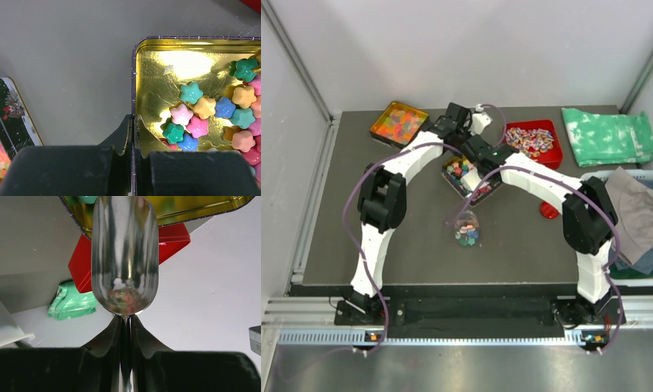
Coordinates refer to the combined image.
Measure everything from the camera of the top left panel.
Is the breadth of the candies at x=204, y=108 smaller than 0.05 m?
yes
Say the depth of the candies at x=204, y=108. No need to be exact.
About 0.17 m from the camera.
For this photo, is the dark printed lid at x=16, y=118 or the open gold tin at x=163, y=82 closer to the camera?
The open gold tin is the nearer one.
